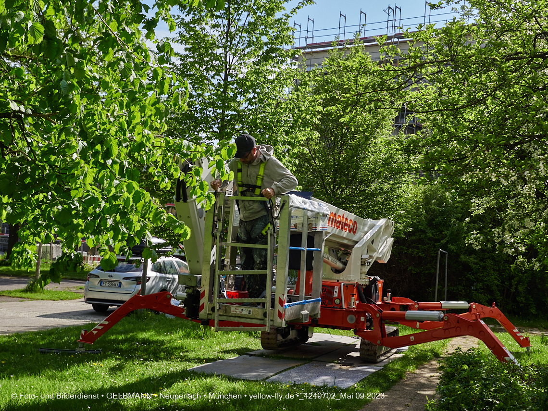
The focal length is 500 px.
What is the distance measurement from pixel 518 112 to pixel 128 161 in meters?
5.76

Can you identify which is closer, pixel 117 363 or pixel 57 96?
pixel 57 96

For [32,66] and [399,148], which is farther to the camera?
[399,148]

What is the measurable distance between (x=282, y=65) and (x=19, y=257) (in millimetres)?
8469

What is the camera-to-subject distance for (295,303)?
642cm

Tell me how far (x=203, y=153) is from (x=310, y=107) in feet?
25.7

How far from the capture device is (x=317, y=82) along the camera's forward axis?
63.4 feet

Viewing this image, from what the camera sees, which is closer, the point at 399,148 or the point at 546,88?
the point at 546,88

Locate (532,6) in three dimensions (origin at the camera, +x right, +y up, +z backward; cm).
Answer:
(427, 328, -834)

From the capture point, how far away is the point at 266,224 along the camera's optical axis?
6.45 metres

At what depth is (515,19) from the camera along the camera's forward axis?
8656 mm

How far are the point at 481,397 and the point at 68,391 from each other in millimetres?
4731

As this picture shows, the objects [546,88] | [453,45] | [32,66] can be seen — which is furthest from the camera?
[453,45]

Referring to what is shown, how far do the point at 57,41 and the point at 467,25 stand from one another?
8.27 metres

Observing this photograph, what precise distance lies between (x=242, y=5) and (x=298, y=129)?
10.8 ft

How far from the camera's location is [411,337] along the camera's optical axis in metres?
8.40

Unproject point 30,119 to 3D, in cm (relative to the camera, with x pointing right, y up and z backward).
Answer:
(-229, 81, -473)

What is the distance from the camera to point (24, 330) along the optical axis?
1088 centimetres

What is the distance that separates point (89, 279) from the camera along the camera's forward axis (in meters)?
14.1

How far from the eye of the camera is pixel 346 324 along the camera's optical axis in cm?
896

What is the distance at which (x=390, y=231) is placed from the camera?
11.5 m

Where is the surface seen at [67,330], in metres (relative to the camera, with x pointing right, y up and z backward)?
(-4.39, -2.65, -10.73)

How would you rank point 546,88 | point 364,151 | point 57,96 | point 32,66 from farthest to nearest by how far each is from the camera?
point 364,151
point 546,88
point 32,66
point 57,96
